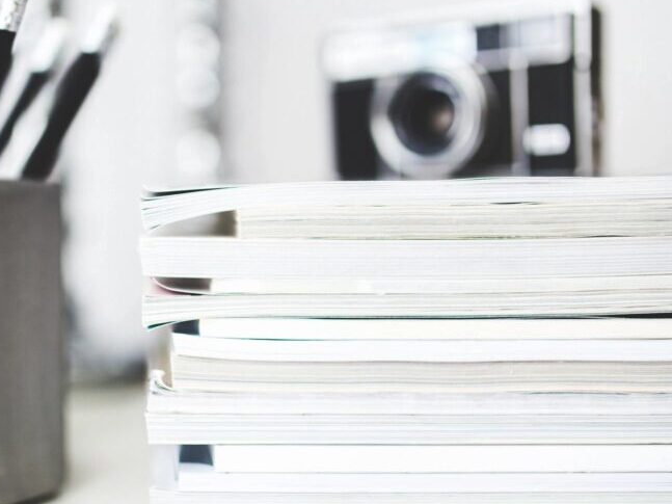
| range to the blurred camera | 56.6 cm |
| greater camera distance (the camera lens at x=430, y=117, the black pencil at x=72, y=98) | The camera lens |
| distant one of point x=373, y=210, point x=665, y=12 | Point x=665, y=12 |
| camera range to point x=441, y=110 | 59.4 cm |
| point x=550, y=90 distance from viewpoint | 54.9 cm |
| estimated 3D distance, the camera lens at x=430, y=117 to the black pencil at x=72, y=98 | 23.8 cm |
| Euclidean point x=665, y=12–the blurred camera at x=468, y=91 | 9.6 cm |
